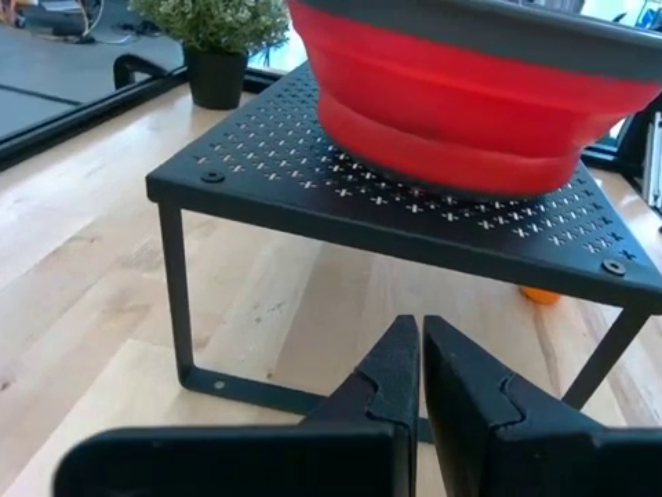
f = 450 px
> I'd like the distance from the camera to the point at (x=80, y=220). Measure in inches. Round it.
roughly 15 inches
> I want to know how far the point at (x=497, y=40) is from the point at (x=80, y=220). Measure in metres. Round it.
roughly 0.36 metres
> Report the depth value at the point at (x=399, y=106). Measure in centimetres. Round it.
roughly 17 centimetres
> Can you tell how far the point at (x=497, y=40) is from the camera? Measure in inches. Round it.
roughly 5 inches
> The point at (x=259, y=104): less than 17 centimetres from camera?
no
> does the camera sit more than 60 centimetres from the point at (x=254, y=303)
no
